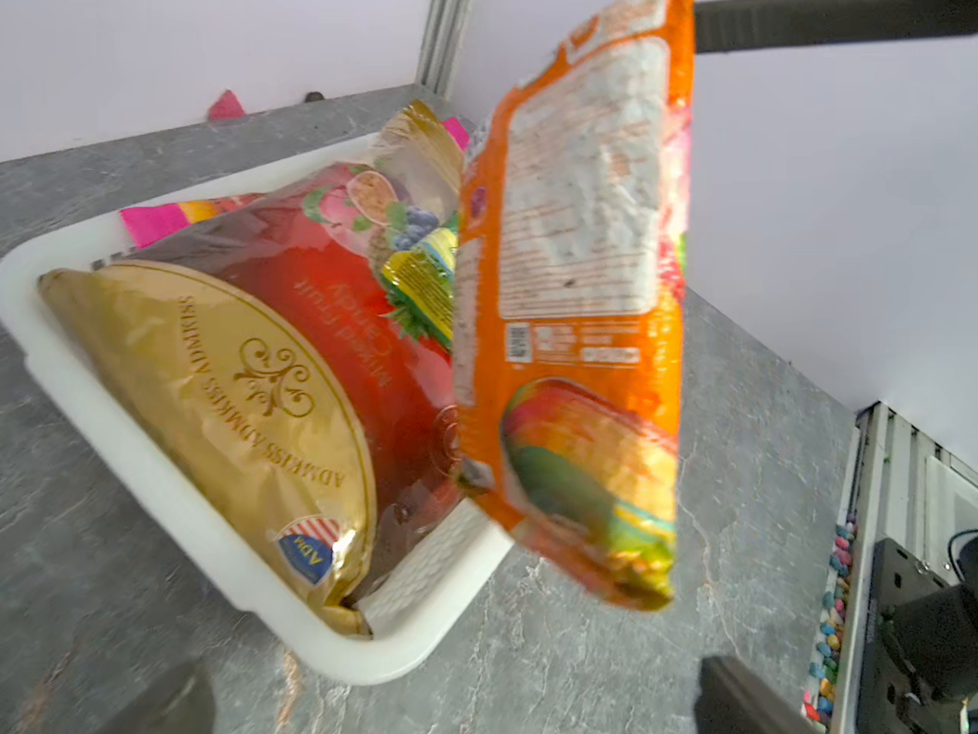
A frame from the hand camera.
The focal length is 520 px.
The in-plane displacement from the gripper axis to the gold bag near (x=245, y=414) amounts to 3.4 inches to the left and 0.8 inches down.
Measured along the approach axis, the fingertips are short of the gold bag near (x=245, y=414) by 5.2 inches.
